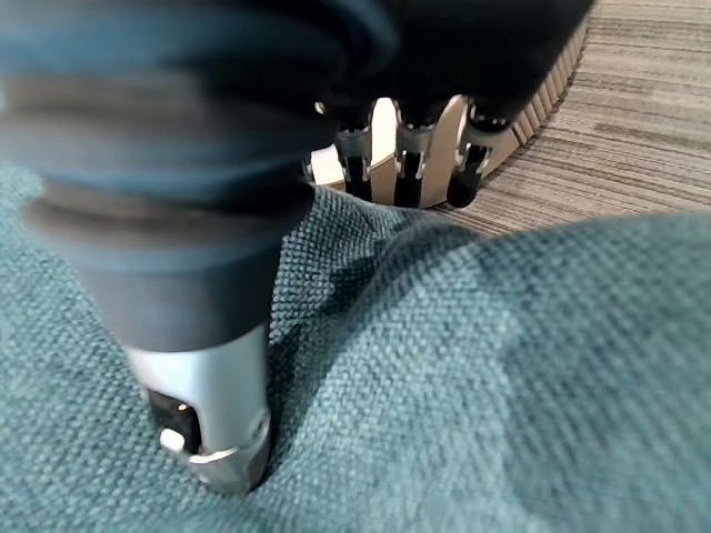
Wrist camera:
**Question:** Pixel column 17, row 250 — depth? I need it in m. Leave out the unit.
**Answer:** 0.107

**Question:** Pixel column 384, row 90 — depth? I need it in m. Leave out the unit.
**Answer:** 0.074

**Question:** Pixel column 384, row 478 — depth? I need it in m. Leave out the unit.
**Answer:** 0.066

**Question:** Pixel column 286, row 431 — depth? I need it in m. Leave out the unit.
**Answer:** 0.077

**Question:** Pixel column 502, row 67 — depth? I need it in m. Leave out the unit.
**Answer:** 0.072

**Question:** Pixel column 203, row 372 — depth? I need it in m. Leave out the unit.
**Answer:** 0.064

